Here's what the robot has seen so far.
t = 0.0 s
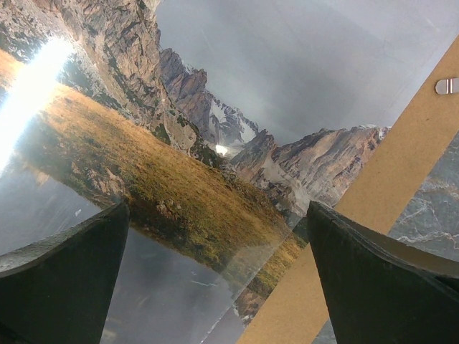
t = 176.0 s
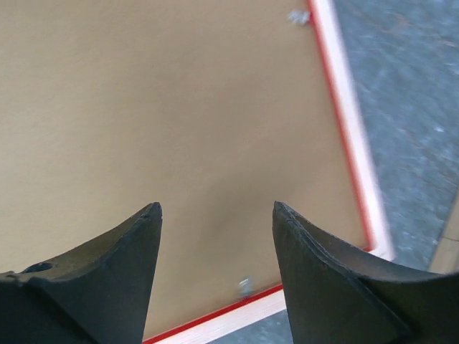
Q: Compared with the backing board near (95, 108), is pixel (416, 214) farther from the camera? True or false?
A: true
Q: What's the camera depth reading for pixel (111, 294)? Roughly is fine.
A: It's about 8 centimeters away.
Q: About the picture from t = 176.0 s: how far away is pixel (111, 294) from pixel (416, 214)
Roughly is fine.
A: approx 30 centimeters
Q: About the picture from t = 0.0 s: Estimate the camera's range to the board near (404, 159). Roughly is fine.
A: 17 centimeters, roughly.
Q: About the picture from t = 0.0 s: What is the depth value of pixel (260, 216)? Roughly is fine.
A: Roughly 16 centimeters from the viewpoint.
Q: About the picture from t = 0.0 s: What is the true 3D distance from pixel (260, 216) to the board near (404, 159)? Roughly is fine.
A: Around 9 centimeters.
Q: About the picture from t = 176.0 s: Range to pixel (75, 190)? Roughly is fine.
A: Looks like 21 centimeters.
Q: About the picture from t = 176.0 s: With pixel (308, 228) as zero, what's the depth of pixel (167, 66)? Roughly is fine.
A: Close to 11 centimeters.
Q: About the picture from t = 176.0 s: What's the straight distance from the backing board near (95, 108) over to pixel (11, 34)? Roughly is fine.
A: That's roughly 7 centimeters.
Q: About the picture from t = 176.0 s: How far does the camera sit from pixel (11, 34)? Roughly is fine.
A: 19 centimeters.
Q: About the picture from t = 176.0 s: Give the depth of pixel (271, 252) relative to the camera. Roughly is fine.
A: That's 25 centimeters.
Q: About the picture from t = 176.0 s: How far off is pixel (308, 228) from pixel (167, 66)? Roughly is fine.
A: Straight line: 17 centimeters.
